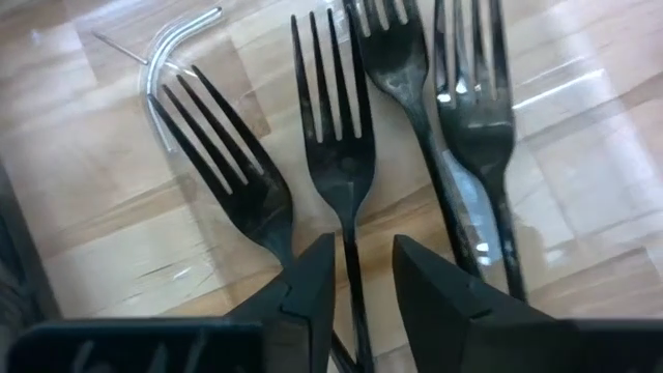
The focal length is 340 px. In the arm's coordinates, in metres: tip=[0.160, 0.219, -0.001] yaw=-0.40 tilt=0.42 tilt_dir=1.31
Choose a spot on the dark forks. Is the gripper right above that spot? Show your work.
Dark forks: at (337, 154)
Where the gripper would land: (364, 245)
Offset right in the image ≈ -0.009 m
Offset up in the image ≈ 0.031 m
Image right, in the arm's axes = (cos(yaw), sin(yaw)) = (cos(-0.40), sin(-0.40)) = (0.921, -0.389)
Image up, in the arm's axes = (-sin(yaw), cos(yaw)) = (0.389, 0.921)
Move = offset right × image right + offset up × image up = -0.009 × (0.921, -0.389) + 0.031 × (0.389, 0.921) = (0.004, 0.032) m
Target = tip + move = (0.160, 0.219) + (0.004, 0.032) = (0.164, 0.251) m
Length of the move = √(0.004² + 0.032²) = 0.032 m
Lined up (within 0.02 m)? 0.032 ≥ 0.02, so no
